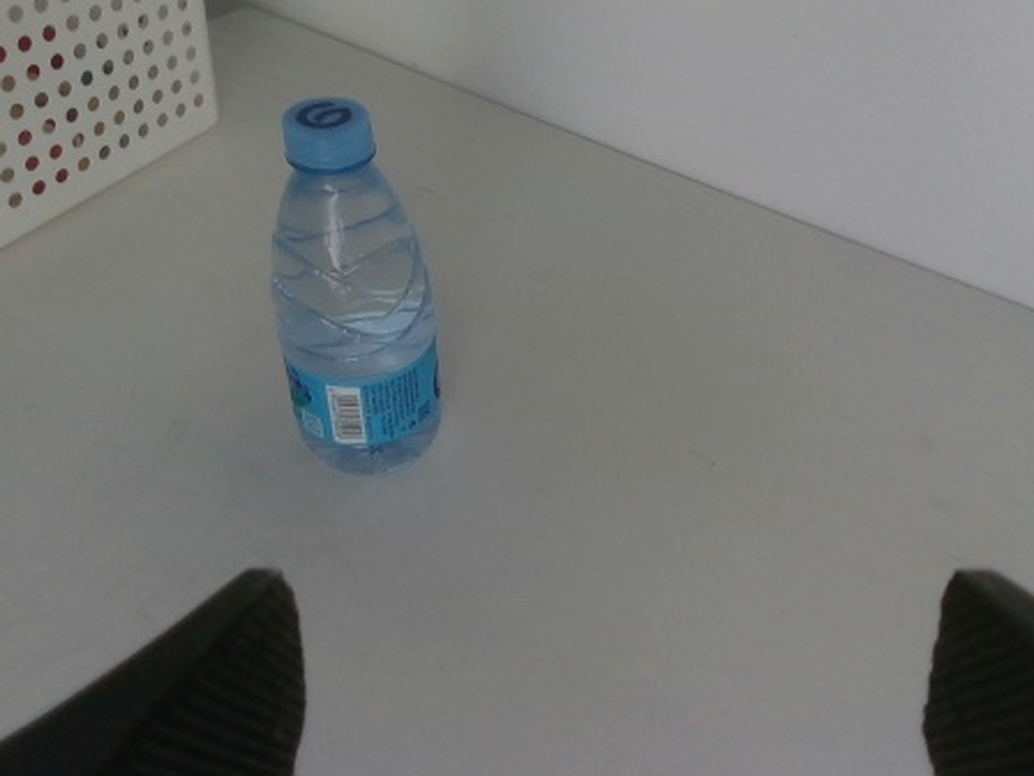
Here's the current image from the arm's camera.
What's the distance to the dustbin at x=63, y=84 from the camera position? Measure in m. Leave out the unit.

0.577

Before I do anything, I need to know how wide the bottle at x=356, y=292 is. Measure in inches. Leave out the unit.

2.5

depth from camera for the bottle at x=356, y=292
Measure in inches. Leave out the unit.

16.1

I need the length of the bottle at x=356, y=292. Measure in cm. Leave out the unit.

16.2

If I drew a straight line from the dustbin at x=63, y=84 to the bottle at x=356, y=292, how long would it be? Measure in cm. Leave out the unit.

28.6

